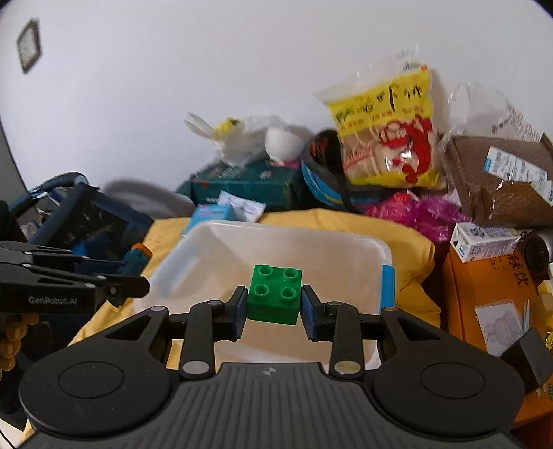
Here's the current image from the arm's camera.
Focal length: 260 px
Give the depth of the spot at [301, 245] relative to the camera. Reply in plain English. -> The estimated depth of the spot at [301, 245] from the camera is 34.4 cm.
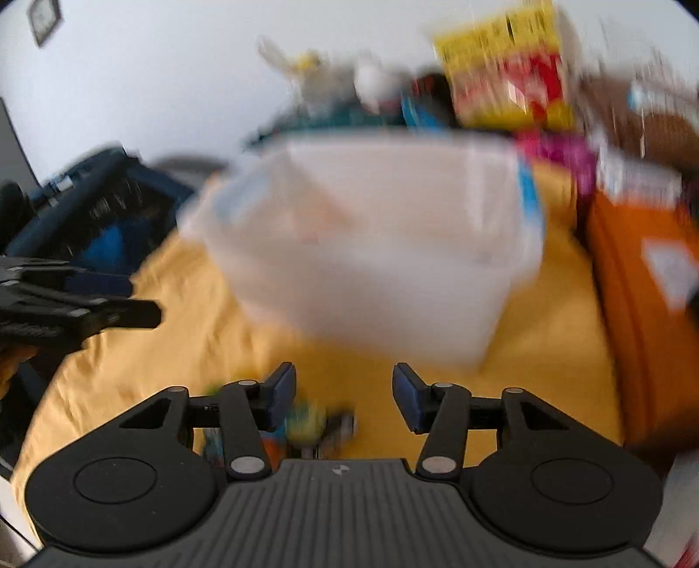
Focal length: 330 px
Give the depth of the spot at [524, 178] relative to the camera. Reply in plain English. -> The estimated depth of the spot at [524, 178] from the camera is 21.4 cm.
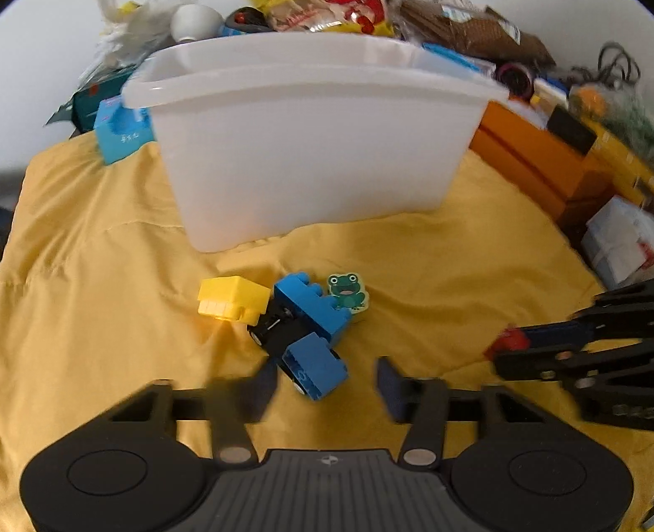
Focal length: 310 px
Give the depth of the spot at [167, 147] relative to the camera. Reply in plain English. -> The estimated depth of the spot at [167, 147] from the camera is 15.9 cm.
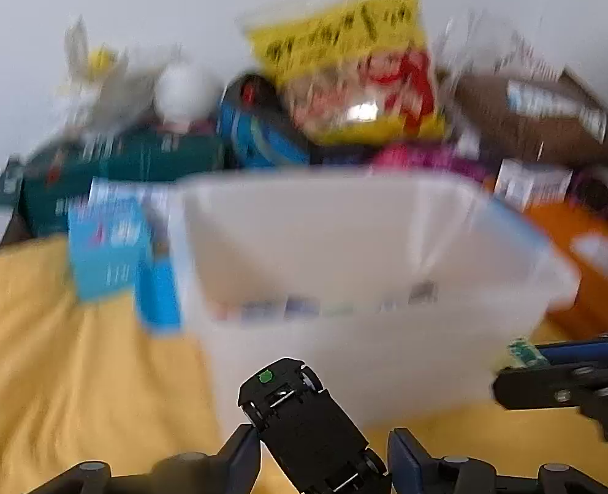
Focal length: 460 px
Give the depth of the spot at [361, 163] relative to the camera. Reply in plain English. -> The estimated depth of the spot at [361, 163] from the camera is 63.4 cm.
